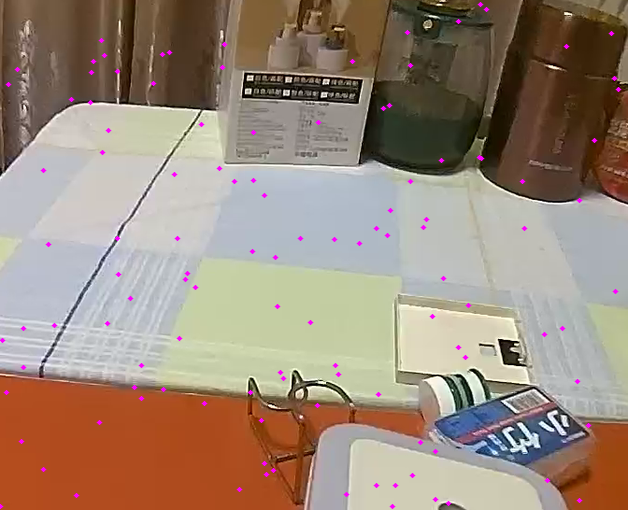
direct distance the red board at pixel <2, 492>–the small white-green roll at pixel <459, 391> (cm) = 24.9
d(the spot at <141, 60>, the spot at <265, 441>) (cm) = 128.4
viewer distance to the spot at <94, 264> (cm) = 49.1
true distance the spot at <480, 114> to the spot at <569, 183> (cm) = 11.3
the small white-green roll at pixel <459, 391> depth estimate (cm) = 37.1
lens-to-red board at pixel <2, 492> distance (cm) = 31.3
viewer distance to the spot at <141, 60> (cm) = 147.4
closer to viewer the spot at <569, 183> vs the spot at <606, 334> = spot at <606, 334>
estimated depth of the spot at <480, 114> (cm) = 68.3
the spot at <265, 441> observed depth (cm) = 36.1
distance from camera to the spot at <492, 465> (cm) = 15.7
